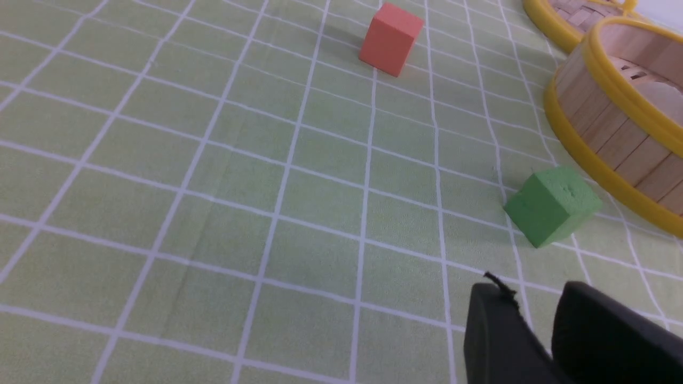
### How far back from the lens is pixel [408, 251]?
around 265 mm

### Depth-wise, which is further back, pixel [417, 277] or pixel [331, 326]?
pixel [417, 277]

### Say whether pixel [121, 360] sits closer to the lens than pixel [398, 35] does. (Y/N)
Y

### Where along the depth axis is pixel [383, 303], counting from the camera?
around 237 mm

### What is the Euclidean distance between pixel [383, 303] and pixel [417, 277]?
around 27 mm

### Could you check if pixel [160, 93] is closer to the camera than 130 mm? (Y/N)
N

